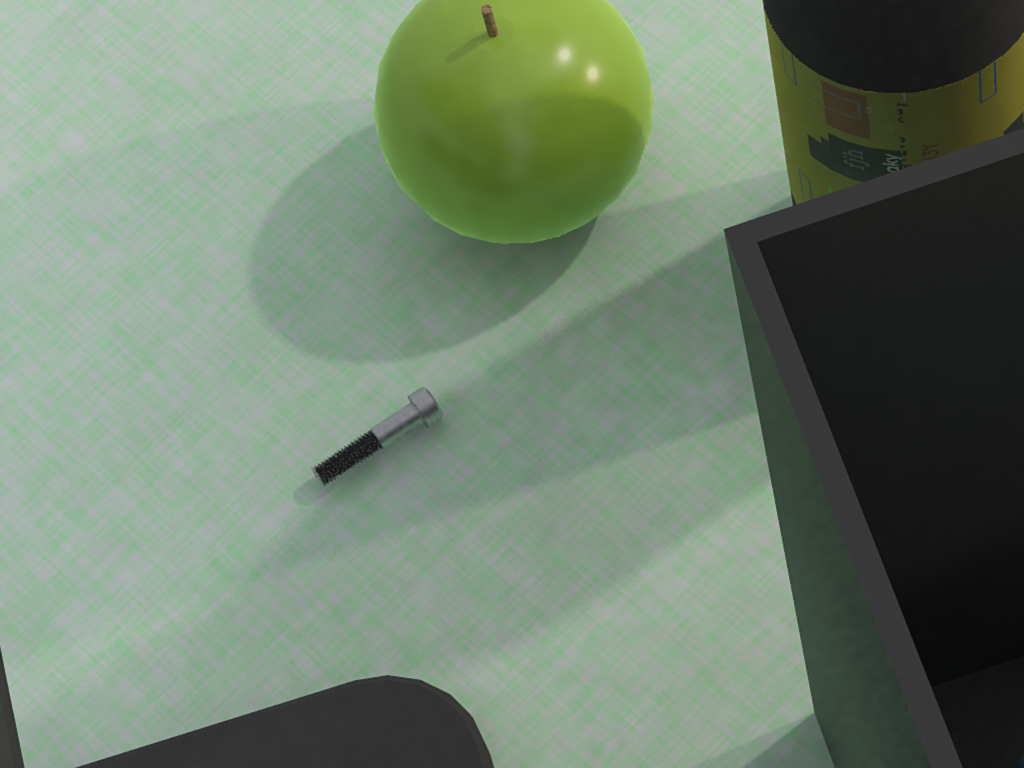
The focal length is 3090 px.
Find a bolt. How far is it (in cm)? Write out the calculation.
Location: (381, 435)
Endpoints: (317, 479), (435, 400)
Size in pixels = sqrt((435 - 317)**2 + (479 - 400)**2) = 142 px
Physical size ~ 3.4 cm
Depth = focal length * physical size / size in pixels = 3090 * 3.4 / 142 = 74.0 cm
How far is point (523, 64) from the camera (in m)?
0.726
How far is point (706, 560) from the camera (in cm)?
72.8
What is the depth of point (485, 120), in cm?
72.6
